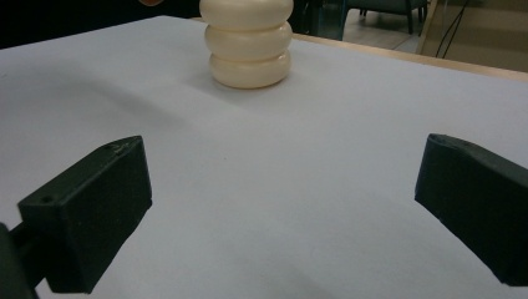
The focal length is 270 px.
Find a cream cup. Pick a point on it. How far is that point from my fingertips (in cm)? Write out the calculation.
Where the fingertips would meet: pixel (284, 170), depth ≈ 11.2 cm
Cream cup: pixel (250, 40), depth ≈ 28.6 cm
Forward = object depth - fingertip depth = 28.6 - 11.2 = 17.4 cm
Right of the fingertips ≈ -2.2 cm
Down from the fingertips ≈ -12.5 cm
Straight-line distance = sqrt(forward^2 + right^2 + down^2) = sqrt(17.4^2 + (-2.2)^2 + (-12.5)^2) = 21.5 cm
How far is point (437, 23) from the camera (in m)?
1.26
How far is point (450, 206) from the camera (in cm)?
8.0
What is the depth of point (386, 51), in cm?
46.7
